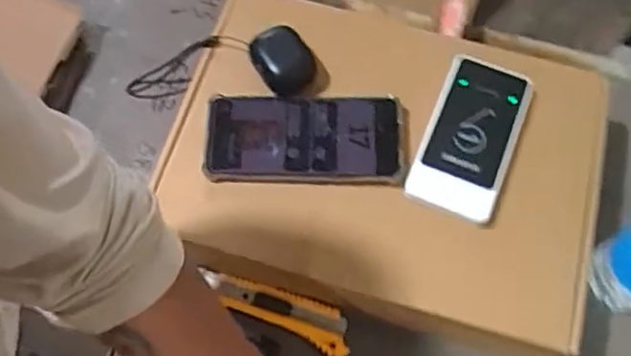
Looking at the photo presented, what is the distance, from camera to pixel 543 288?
1.631 ft

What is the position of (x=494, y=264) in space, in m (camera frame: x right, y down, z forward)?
(0.141, 0.068, 0.499)

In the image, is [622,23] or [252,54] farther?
[622,23]

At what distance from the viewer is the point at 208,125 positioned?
538 millimetres

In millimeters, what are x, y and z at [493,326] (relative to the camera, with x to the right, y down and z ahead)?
(137, 114, 485)

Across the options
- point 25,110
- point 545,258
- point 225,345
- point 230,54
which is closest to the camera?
point 25,110

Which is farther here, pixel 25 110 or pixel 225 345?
pixel 225 345

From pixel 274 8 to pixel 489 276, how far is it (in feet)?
0.95

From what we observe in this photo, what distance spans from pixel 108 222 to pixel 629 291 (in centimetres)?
42.3

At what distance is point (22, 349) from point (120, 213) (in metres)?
0.27

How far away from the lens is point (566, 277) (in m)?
0.50

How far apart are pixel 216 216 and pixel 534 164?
10.68 inches

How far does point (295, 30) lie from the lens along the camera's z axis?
552 mm

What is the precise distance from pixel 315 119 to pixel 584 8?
1.20 metres

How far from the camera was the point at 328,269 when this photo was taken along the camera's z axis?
50.1 centimetres

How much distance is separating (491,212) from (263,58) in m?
0.23

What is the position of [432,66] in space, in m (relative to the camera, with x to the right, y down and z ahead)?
(0.106, -0.101, 0.572)

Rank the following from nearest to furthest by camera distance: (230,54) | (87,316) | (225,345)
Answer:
(87,316) → (225,345) → (230,54)

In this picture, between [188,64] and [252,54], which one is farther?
[188,64]

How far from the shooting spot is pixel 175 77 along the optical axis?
63.2cm

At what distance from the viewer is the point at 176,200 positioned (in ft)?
1.71

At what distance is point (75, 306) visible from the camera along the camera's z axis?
0.35m

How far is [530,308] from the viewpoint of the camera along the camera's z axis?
48.9 cm
